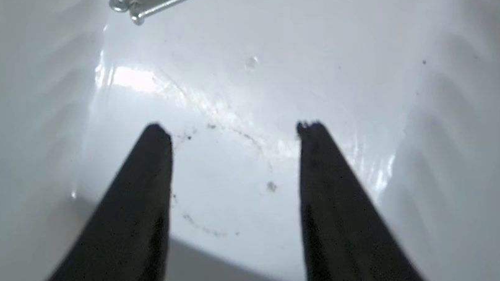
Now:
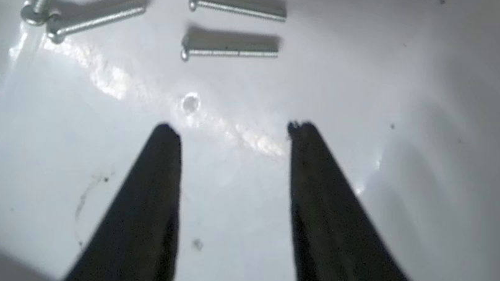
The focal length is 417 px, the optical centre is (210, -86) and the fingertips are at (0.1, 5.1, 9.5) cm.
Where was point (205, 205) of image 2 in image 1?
[274, 150]
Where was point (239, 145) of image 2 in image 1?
[296, 91]
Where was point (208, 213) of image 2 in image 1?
[277, 156]
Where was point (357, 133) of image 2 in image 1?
[394, 70]
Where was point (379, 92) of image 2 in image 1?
[409, 31]
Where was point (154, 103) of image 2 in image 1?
[221, 65]
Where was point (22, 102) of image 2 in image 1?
[116, 77]
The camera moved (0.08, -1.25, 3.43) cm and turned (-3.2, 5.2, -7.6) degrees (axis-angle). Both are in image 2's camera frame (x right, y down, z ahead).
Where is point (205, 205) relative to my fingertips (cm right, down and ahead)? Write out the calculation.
Match in image 1: (274, 150)
Lens distortion: small
Without the rotation = (274, 150) rotated by (3.2, -5.2, 7.6) degrees = (205, 122)
Parallax in y = 122 - 205 = -83 px
Pixels from centre = 122 - (-86) = 208 px
Depth = (focal length * move down - pixels from centre * move ahead) / parallax = (417 * (-1.25) - 208 * 3.43) / (-83) = (-521.25 - 713.44) / (-83) = -1234.69 / (-83) = 14.9 cm
Right of the camera: about -0.2 cm
Down from the camera: about 9.8 cm
Offset = (right, down, depth) - fingertips = (-0.2, 9.8, 14.9) - (0.1, 5.1, 9.5) = (-0.3, 4.7, 5.4) cm
Would the fingertips close on that exact spot? no
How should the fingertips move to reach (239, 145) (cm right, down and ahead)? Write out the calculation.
Match in image 1: (296, 91)
Lens distortion: small
Without the rotation = (296, 91) rotated by (3.2, -5.2, 7.6) degrees = (234, 69)
Parallax in y = 69 - 145 = -76 px
Pixels from centre = 69 - (-86) = 155 px
Depth = (focal length * move down - pixels from centre * move ahead) / parallax = (417 * (-1.25) - 155 * 3.43) / (-76) = (-521.25 - 531.65) / (-76) = -1052.9 / (-76) = 13.9 cm
Right of the camera: about 0.9 cm
Down from the camera: about 7.2 cm
Offset = (right, down, depth) - fingertips = (0.9, 7.2, 13.9) - (0.1, 5.1, 9.5) = (0.8, 2.1, 4.4) cm
Would the fingertips close on that exact spot? no
